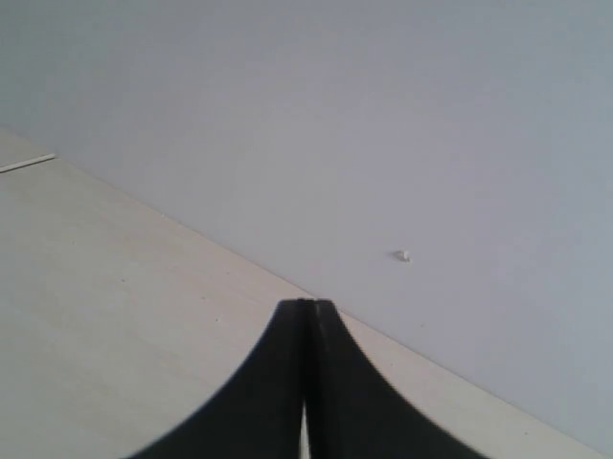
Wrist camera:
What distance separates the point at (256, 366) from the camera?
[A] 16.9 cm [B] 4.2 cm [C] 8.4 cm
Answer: C
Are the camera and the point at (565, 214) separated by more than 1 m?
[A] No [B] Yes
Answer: A
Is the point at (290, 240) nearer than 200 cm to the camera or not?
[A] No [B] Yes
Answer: B
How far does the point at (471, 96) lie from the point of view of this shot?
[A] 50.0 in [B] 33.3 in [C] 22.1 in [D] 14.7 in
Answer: C
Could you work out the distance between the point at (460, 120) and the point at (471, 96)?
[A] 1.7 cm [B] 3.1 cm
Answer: B
